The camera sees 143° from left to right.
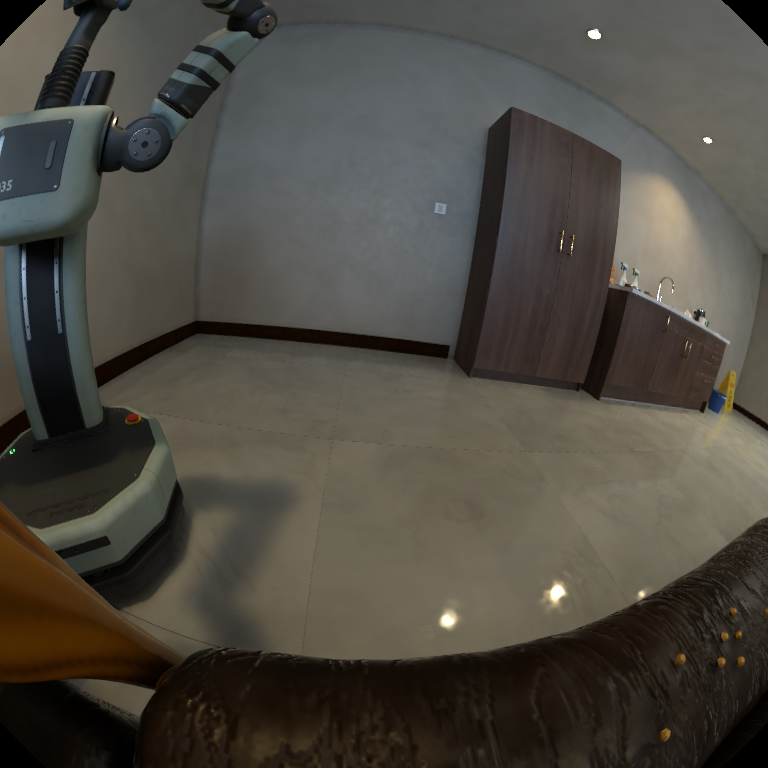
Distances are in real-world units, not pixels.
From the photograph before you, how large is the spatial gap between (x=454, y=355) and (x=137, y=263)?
234.7 cm

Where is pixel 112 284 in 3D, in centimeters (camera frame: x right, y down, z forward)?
(-145.2, -53.2, 113.4)

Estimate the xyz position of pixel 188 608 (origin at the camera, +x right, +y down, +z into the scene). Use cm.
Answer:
(-39.9, 45.8, 42.0)

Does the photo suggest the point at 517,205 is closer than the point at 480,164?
Yes

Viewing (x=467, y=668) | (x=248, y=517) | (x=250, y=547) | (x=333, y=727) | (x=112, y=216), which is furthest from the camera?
(x=112, y=216)

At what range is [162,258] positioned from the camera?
154.9 centimetres

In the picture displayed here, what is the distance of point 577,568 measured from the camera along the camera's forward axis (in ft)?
2.062

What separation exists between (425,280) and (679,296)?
3092 millimetres

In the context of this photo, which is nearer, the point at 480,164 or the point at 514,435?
the point at 514,435

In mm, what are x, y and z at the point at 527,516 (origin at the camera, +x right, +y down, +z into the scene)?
(451, 417, 837)

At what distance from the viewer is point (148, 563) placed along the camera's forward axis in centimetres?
41.4

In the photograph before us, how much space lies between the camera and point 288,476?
0.894 meters

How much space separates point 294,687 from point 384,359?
6.873 ft

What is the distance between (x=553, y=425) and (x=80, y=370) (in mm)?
1922

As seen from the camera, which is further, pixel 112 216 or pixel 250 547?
pixel 112 216

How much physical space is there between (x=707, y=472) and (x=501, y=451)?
152.4 centimetres

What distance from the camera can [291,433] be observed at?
1124 mm

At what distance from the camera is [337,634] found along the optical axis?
0.457 m

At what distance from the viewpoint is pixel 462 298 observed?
226.0 cm

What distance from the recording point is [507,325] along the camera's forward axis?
6.214 feet

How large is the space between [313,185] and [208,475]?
2.030 metres

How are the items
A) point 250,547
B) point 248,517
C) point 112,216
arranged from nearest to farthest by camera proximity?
point 250,547, point 248,517, point 112,216

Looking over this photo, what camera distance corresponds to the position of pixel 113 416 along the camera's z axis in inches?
22.82
